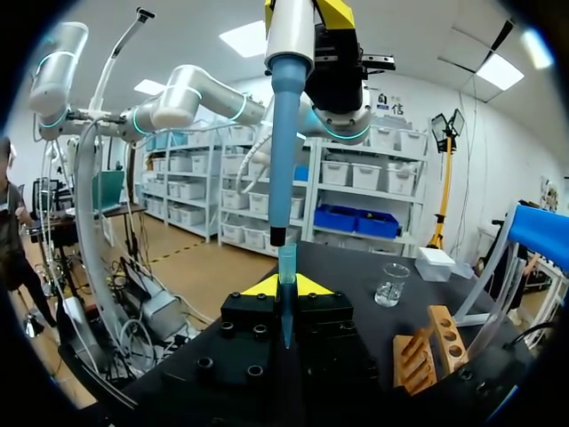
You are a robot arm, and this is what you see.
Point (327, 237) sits two hundred eighteen centimetres from the camera.
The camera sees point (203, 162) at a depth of two hundred thirty-four centimetres.
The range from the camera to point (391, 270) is thirty-four centimetres.
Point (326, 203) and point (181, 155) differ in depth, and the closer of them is point (326, 203).
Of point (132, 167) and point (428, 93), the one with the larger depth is point (132, 167).
